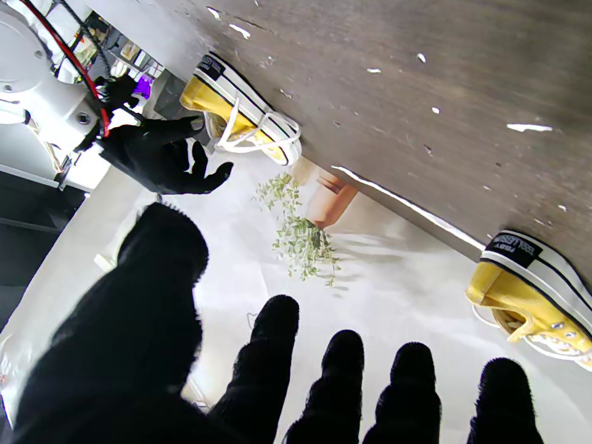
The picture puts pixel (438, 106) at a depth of 17.8 cm.
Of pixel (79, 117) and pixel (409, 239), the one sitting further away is pixel (409, 239).
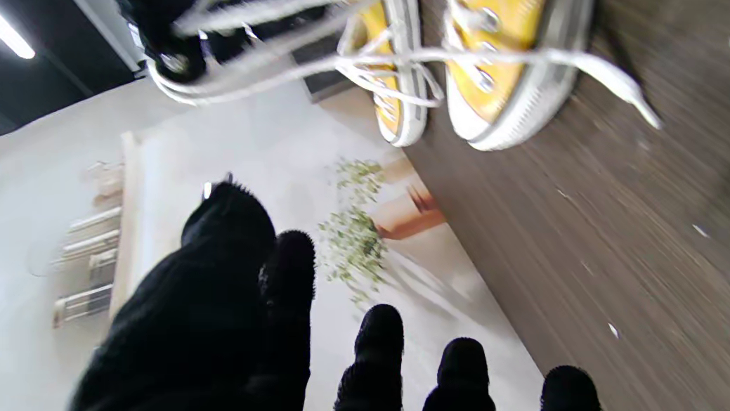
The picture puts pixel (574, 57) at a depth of 18.1 cm.
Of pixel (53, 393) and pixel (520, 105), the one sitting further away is pixel (53, 393).
